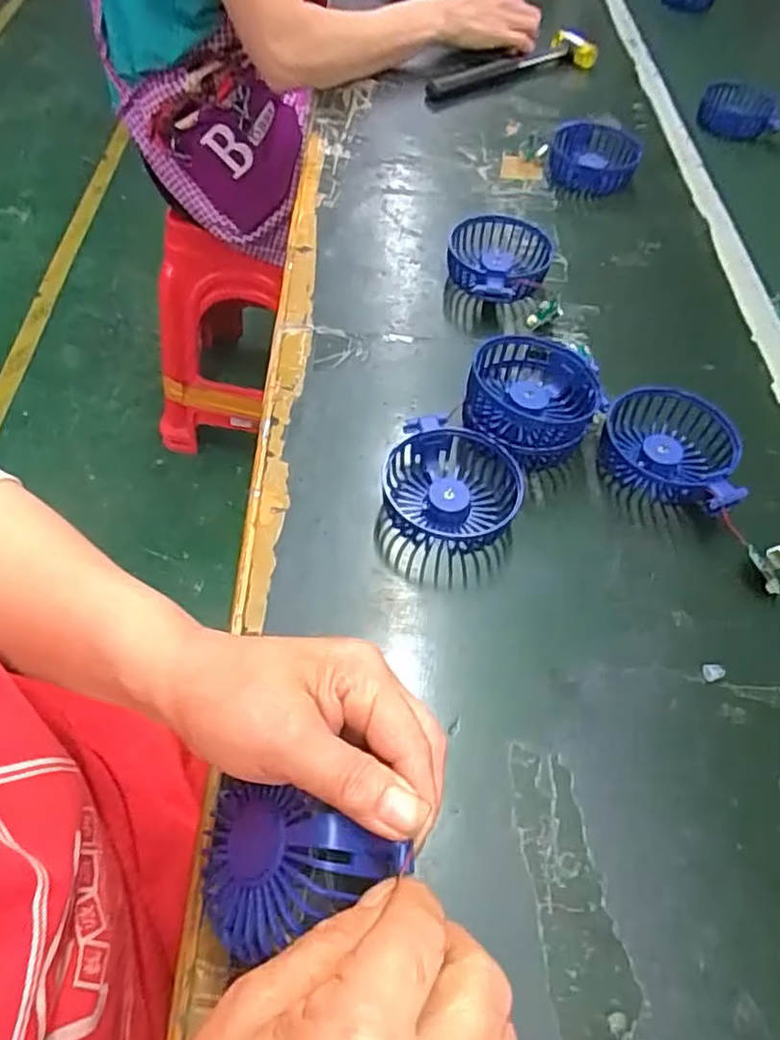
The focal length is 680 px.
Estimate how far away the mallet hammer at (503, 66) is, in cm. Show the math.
Opposite edges: (425, 86), (597, 48)
Physical size across the view: about 21.7 cm
Size in the image = sqrt((597 - 425)^2 + (86 - 48)^2) = 176 px
Depth = focal length * physical size / size in the image = 680 * 21.7 / 176 = 83.8 cm
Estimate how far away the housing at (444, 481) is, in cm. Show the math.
Opposite edges: (381, 489), (524, 489)
Physical size across the view: about 9.5 cm
Size in the image = 524 - 381 = 143 px
Depth = focal length * physical size / size in the image = 680 * 9.5 / 143 = 45.2 cm
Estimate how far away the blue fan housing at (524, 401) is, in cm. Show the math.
Opposite edges: (462, 401), (602, 401)
Physical size across the view: about 9.9 cm
Size in the image = 602 - 462 = 140 px
Depth = focal length * physical size / size in the image = 680 * 9.9 / 140 = 48.1 cm
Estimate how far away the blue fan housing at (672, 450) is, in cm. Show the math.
Opposite edges: (597, 451), (742, 451)
Physical size across the view: about 10.2 cm
Size in the image = 742 - 597 = 145 px
Depth = focal length * physical size / size in the image = 680 * 10.2 / 145 = 47.8 cm
